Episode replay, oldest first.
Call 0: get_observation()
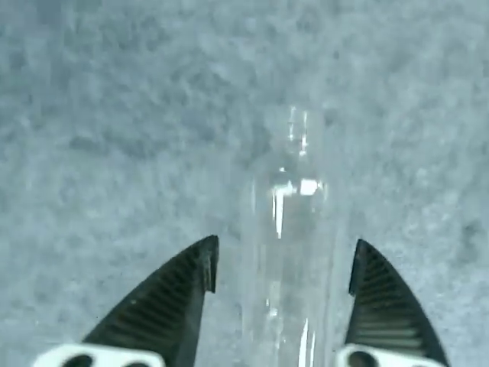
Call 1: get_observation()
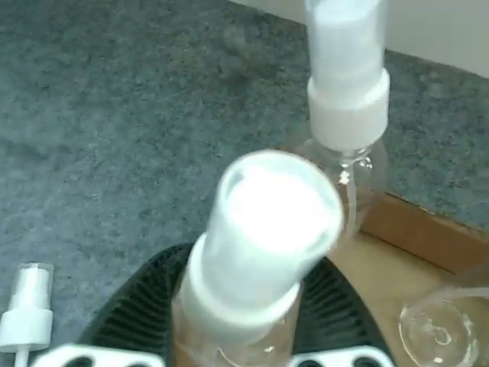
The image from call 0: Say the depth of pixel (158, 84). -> Relative to the camera, pixel (158, 84) sits at a depth of 0.138 m.
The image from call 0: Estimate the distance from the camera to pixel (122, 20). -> The depth of pixel (122, 20) is 0.130 m.
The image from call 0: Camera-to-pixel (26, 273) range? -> Pixel (26, 273) appears at a camera distance of 0.170 m.
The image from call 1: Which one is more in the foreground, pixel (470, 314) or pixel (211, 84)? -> Between pixel (211, 84) and pixel (470, 314), the nearer to the camera turns out to be pixel (470, 314).
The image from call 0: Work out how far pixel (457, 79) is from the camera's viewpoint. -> The camera is separated from pixel (457, 79) by 0.137 m.
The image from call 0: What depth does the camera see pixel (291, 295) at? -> The distance from the camera to pixel (291, 295) comes out to 0.165 m.
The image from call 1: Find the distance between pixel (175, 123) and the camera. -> The camera depth at pixel (175, 123) is 0.240 m.
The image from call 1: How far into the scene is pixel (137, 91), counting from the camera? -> Pixel (137, 91) appears at a camera distance of 0.253 m.
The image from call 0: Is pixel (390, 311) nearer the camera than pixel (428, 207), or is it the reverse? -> Pixel (390, 311) and pixel (428, 207) differ in depth, and the closer of them is pixel (390, 311).
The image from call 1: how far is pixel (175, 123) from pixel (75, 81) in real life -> The distance from pixel (75, 81) to pixel (175, 123) is 0.088 m.
